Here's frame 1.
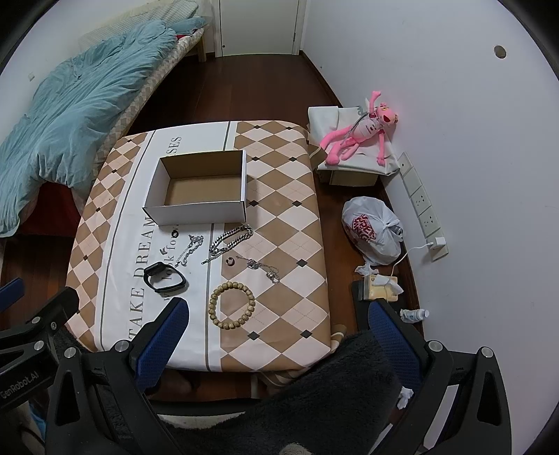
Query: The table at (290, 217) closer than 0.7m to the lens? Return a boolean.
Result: True
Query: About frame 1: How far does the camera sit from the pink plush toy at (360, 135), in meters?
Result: 0.822
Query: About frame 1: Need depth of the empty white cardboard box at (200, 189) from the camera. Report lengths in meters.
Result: 0.413
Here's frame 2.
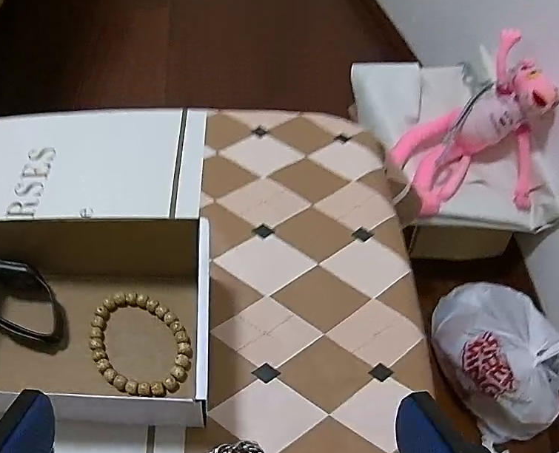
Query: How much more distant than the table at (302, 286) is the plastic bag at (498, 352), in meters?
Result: 0.264
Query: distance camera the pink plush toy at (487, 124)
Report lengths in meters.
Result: 0.788
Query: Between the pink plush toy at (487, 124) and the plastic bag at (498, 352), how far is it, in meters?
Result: 0.422
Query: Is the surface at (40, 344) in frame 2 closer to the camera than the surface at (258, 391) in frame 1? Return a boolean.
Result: True
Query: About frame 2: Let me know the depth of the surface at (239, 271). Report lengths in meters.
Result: 0.348
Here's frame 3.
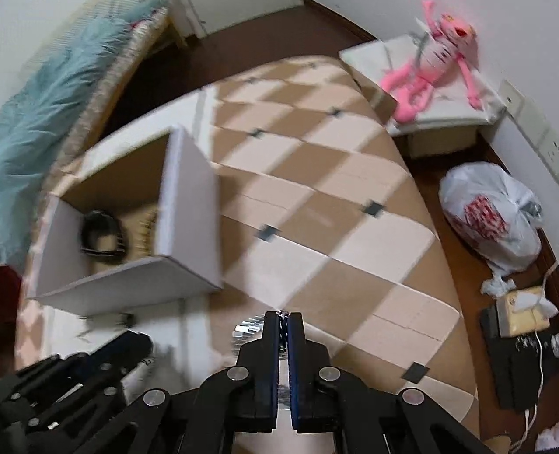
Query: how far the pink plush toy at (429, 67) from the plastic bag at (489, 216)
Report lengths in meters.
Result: 0.435
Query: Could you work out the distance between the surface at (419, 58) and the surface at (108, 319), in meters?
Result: 0.850
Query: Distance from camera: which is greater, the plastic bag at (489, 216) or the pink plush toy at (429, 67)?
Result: pink plush toy
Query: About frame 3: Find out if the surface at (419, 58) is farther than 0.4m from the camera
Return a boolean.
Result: True
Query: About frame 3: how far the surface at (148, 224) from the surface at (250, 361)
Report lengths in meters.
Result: 0.203
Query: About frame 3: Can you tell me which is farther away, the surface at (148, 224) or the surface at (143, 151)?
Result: surface at (148, 224)
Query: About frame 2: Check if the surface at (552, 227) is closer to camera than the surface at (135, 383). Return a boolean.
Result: False
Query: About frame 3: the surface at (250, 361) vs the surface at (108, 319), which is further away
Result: surface at (108, 319)
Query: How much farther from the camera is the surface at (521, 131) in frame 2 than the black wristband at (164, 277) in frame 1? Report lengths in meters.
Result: 0.435
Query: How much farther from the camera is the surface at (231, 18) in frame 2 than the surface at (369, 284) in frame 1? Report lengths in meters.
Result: 0.730
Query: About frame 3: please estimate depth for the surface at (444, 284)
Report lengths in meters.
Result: 0.153
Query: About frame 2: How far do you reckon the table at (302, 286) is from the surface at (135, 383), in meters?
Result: 0.143
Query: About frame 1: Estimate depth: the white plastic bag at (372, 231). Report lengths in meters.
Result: 0.704
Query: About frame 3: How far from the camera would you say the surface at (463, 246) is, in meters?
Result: 0.556
